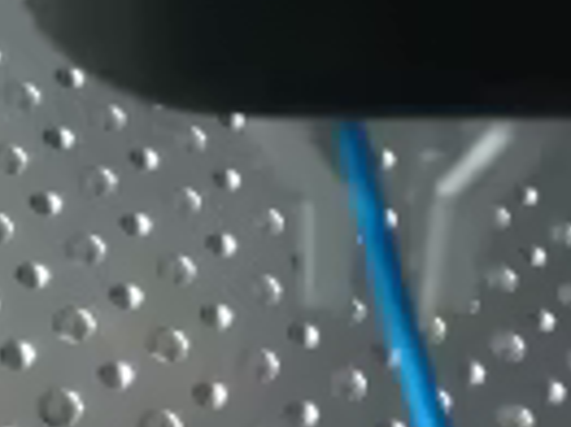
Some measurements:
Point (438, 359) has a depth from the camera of 29.6 cm.
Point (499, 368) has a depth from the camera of 30.1 cm.
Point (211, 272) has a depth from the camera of 29.1 cm.
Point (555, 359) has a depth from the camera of 30.8 cm.
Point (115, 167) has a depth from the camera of 30.1 cm.
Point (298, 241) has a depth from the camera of 30.4 cm.
